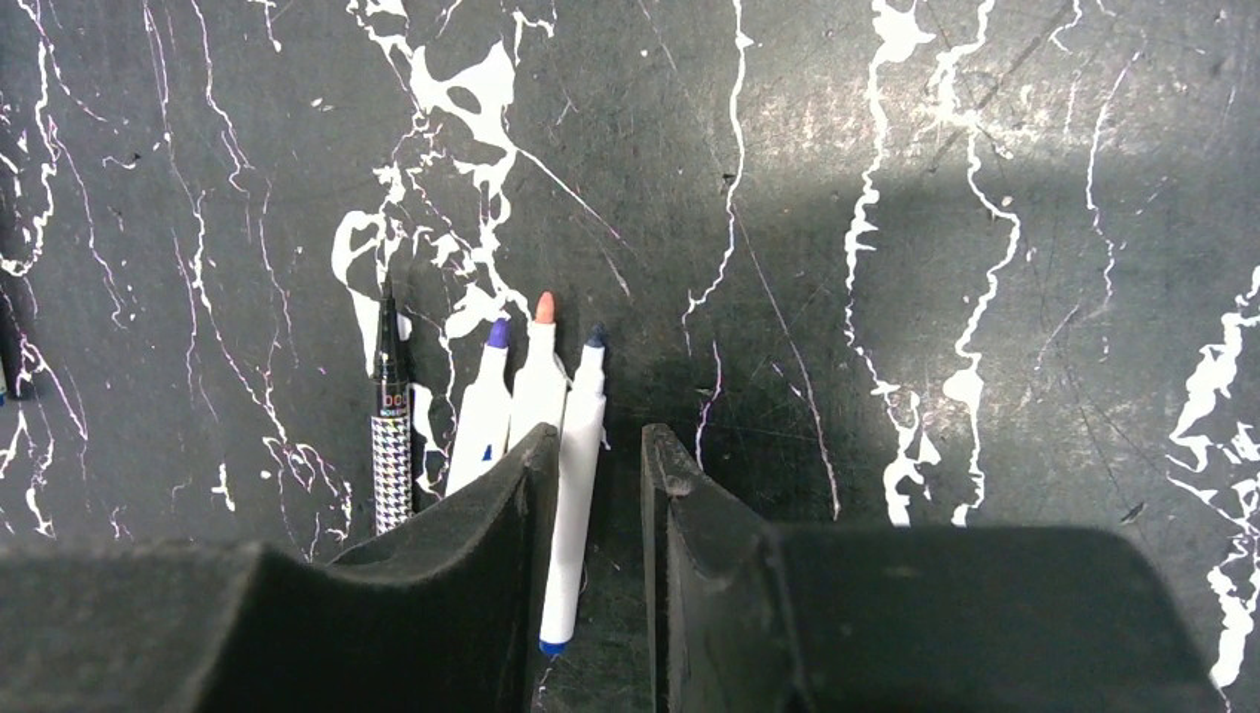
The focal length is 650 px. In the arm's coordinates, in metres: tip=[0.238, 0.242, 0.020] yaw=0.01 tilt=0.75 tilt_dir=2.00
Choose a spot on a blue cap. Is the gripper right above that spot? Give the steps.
Blue cap: at (497, 340)
Spot straight below the gripper: (603, 434)
Error right in the picture ≈ -0.026 m
Error up in the picture ≈ 0.021 m
Picture right, in the arm's axes = (cos(yaw), sin(yaw)) = (cos(0.01), sin(0.01)) = (1.000, 0.010)
Picture up, in the arm's axes = (-sin(yaw), cos(yaw)) = (-0.010, 1.000)
Move = error right × picture right + error up × picture up = -0.026 × (1.000, 0.010) + 0.021 × (-0.010, 1.000) = (-0.026, 0.021) m
New position = tip + move = (0.238, 0.242) + (-0.026, 0.021) = (0.212, 0.263) m
Distance to move = √((-0.026)² + 0.021²) = 0.033 m
Lined up (within 0.02 m)? 0.033 ≥ 0.02, so no
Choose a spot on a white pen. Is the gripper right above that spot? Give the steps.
White pen: at (584, 407)
Spot straight below the gripper: (603, 434)
Error right in the picture ≈ -0.004 m
Error up in the picture ≈ 0.007 m
Picture right, in the arm's axes = (cos(yaw), sin(yaw)) = (cos(0.01), sin(0.01)) = (1.000, 0.010)
Picture up, in the arm's axes = (-sin(yaw), cos(yaw)) = (-0.010, 1.000)
Move = error right × picture right + error up × picture up = -0.004 × (1.000, 0.010) + 0.007 × (-0.010, 1.000) = (-0.004, 0.007) m
New position = tip + move = (0.238, 0.242) + (-0.004, 0.007) = (0.234, 0.249) m
Distance to move = √((-0.004)² + 0.007²) = 0.008 m
Lined up (within 0.02 m)? 0.008 < 0.02, so yes
